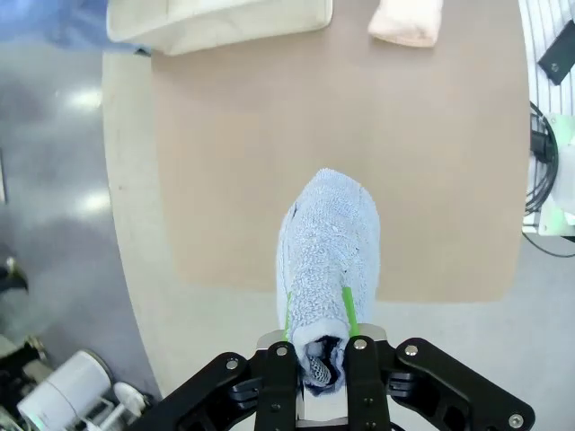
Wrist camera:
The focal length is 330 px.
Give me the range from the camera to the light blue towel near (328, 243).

6.3 in.

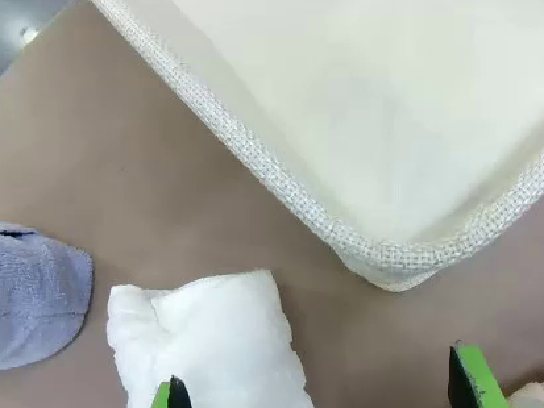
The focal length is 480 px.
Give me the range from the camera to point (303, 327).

9.5 in.

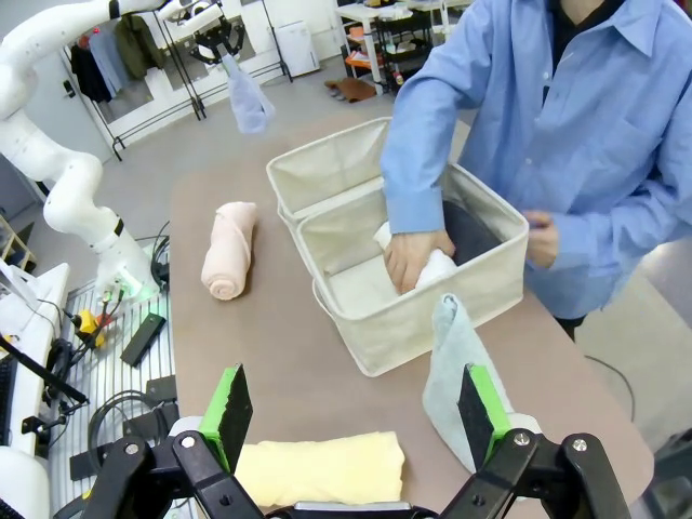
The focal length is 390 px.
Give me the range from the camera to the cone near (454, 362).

14.6 in.

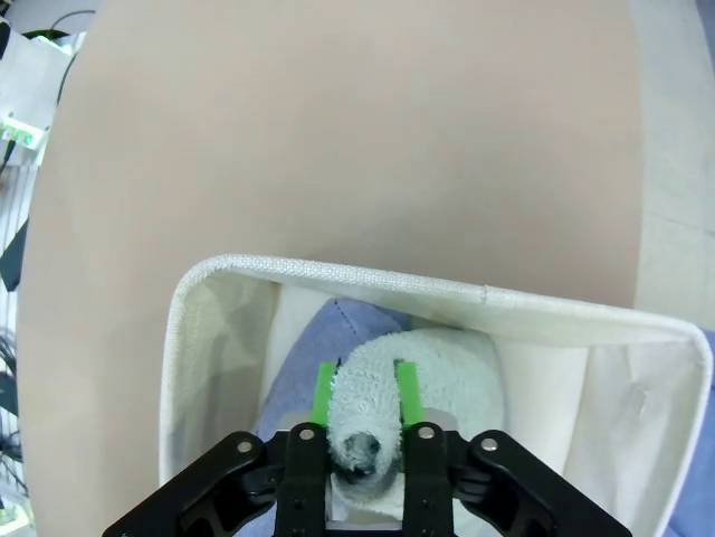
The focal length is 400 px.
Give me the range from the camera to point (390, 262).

12.0 in.

